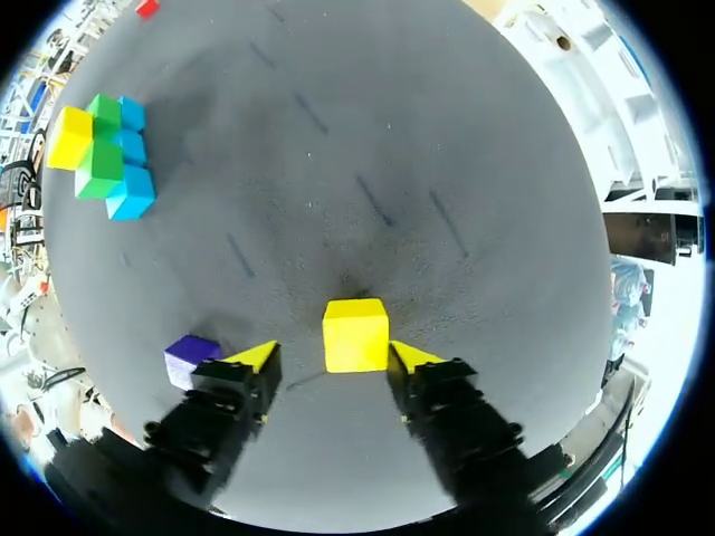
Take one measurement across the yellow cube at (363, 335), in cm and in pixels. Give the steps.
Physical size ≈ 3.0 cm
Edges: (323, 335), (388, 335)
Apparent size = 388 - 323 = 65 px
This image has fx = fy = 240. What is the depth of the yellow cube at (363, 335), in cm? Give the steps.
Distance = focal length × physical size / apparent size = 240 × 3.0 / 65 = 11.1 cm
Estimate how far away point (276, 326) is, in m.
0.138
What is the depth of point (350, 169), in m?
0.125
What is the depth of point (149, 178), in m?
0.127
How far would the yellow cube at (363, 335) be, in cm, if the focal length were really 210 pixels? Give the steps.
Distance = focal length × physical size / apparent size = 210 × 3.0 / 65 = 9.7 cm
